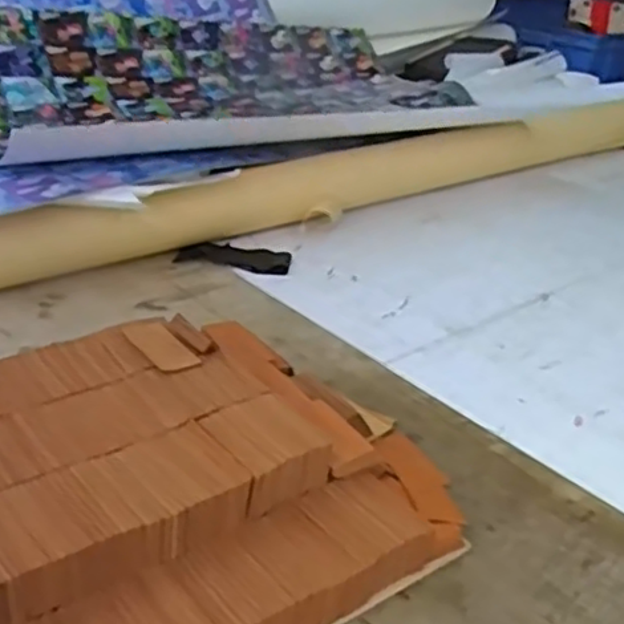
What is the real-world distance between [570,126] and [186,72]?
0.71 m

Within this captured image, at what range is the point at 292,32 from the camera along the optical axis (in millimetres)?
1612

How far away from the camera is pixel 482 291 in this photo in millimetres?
1026

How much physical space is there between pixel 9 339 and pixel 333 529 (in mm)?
465

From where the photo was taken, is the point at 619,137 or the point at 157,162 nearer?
the point at 157,162

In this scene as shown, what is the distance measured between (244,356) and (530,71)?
1298 mm

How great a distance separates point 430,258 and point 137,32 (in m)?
0.71

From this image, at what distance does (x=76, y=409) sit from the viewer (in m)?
0.59

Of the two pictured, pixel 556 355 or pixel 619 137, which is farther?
pixel 619 137

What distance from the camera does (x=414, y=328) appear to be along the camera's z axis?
3.037 ft

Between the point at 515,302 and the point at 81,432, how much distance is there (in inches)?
24.32

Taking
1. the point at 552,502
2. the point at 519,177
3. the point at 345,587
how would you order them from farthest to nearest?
the point at 519,177
the point at 552,502
the point at 345,587

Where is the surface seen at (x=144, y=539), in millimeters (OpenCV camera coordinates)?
(-108, 147, 496)

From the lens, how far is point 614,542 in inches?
24.95

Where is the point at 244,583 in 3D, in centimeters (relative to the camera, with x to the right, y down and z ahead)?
(-4.5, 18.1, 51.4)

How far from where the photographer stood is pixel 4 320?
86.6 cm

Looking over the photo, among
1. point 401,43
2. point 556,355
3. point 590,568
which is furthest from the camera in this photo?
point 401,43

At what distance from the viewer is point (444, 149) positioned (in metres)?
1.34

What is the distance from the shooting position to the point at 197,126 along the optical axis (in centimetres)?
105.0

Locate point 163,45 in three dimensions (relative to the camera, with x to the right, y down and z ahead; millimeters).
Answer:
(-270, -482, 1444)

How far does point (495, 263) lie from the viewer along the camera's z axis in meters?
1.09

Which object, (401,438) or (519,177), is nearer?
(401,438)

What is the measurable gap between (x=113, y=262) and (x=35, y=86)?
45.6 cm
